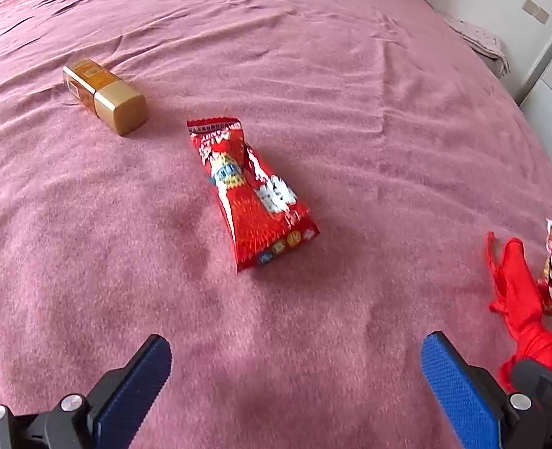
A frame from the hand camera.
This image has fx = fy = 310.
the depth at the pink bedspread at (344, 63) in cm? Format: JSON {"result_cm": 33.4}
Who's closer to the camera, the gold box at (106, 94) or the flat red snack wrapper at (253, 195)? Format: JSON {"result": "flat red snack wrapper"}
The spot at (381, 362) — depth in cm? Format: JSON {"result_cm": 13.5}
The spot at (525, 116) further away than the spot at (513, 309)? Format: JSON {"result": true}
